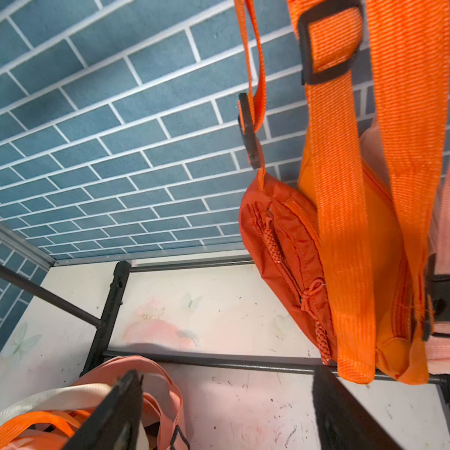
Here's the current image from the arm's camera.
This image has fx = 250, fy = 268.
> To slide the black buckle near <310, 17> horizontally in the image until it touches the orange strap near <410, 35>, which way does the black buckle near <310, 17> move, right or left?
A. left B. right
B
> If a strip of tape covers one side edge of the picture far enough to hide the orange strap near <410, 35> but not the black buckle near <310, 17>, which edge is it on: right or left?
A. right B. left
A
